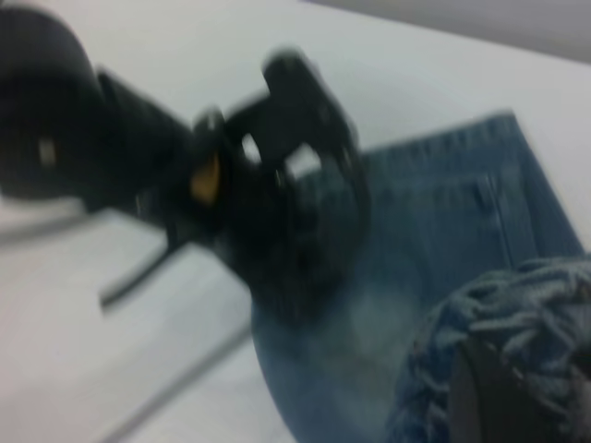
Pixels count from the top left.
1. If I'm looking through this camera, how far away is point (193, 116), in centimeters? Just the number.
55.0
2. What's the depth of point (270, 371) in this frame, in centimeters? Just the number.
39.1
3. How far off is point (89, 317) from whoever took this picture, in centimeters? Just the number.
48.4
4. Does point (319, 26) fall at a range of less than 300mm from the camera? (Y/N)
N
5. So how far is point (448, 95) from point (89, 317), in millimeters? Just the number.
350
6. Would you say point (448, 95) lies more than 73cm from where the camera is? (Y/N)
N
